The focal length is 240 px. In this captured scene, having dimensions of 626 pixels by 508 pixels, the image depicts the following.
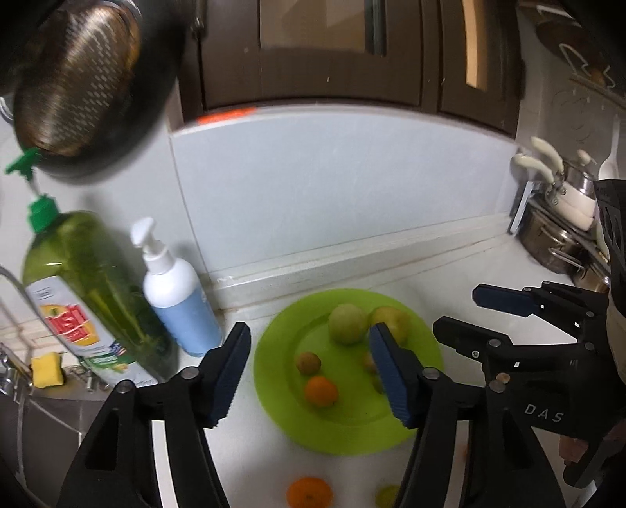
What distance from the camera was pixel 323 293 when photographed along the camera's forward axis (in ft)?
1.093

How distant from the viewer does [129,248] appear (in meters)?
0.240

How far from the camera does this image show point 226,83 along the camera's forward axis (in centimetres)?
22.3

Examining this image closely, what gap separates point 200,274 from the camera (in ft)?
1.003

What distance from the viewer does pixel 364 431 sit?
19.5 cm

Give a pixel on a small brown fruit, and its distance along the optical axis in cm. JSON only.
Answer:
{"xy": [308, 362], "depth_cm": 24.7}

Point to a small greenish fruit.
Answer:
(385, 496)

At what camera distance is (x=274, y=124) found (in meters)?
0.221

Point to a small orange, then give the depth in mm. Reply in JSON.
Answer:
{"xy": [321, 390], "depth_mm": 216}

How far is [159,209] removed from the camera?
231 mm

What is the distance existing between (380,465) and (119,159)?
414 millimetres

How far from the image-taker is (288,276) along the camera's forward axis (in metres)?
0.341

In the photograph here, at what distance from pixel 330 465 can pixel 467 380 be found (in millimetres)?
195

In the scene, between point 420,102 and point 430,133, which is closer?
point 430,133

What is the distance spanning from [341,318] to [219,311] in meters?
0.183

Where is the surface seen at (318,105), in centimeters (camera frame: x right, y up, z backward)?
(1.1, 20.5, -26.0)

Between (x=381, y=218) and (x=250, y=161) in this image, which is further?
(x=381, y=218)

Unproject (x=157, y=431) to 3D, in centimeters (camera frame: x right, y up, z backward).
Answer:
(-17.9, -19.5, -18.7)

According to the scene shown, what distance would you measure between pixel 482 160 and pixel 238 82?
1.429ft

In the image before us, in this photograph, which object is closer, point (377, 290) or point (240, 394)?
point (240, 394)
